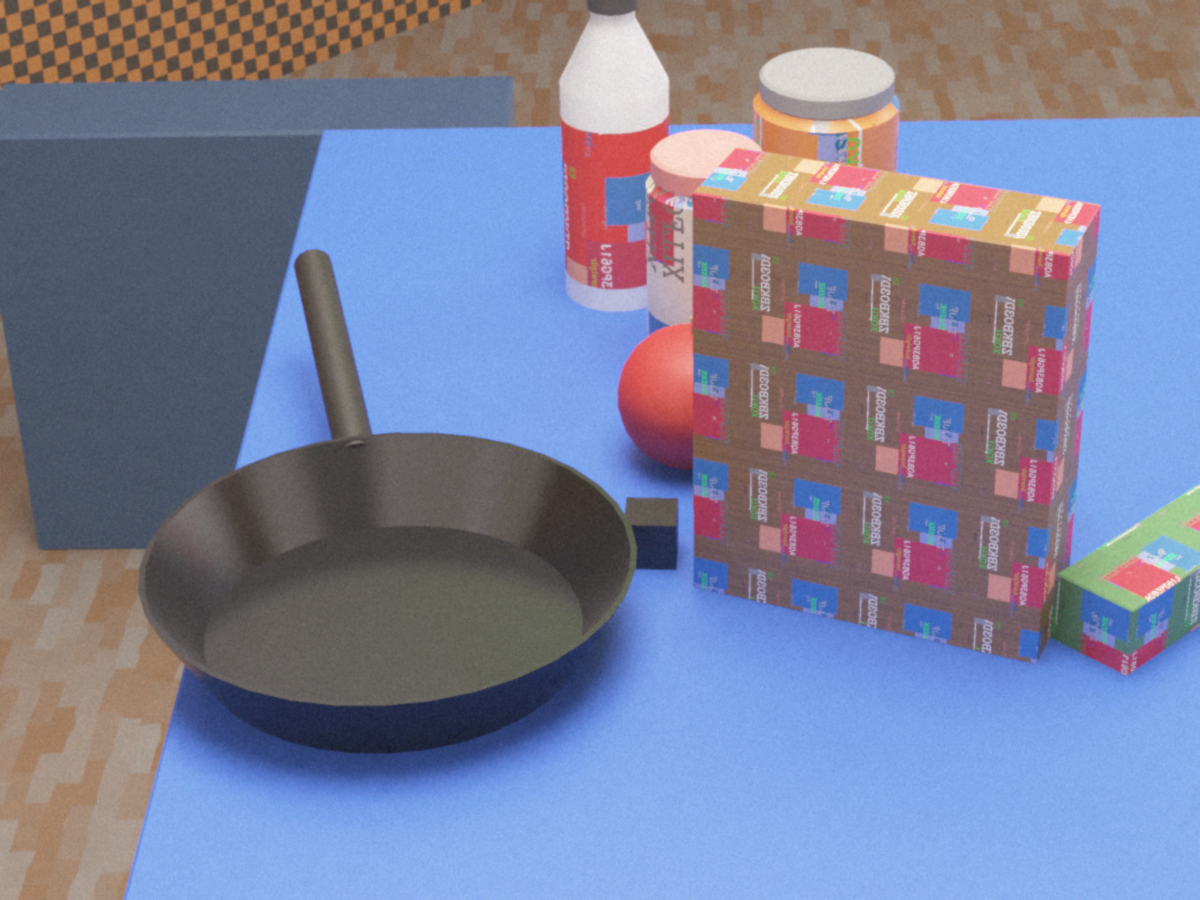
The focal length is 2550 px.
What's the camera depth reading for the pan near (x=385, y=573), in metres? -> About 1.29 m.
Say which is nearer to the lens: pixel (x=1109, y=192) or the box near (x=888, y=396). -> It's the box near (x=888, y=396).
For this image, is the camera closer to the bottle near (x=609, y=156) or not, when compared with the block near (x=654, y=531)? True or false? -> false
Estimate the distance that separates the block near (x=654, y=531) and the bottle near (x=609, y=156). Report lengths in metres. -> Close to 0.30 m.
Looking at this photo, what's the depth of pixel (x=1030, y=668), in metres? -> The camera is 1.22 m from pixel (x=1030, y=668).
